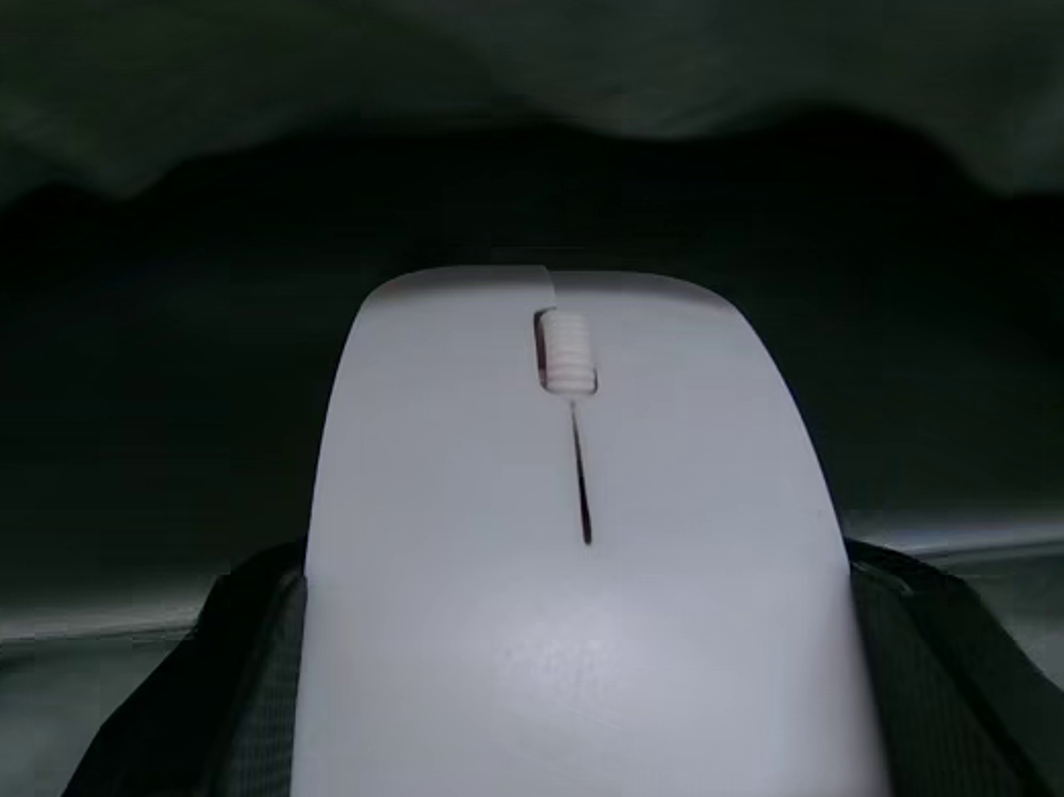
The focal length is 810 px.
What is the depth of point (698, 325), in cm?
10.6
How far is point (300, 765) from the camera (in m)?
0.07
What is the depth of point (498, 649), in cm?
7.8
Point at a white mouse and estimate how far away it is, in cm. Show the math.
Position in the image: (588, 742)
Edges: (306, 616), (853, 616)
Span in the image = 853 - 306 = 547 px
Physical span ~ 5.5 cm
Distance from the camera = focal length * physical span / span in the image = 810 * 5.5 / 547 = 8.1 cm
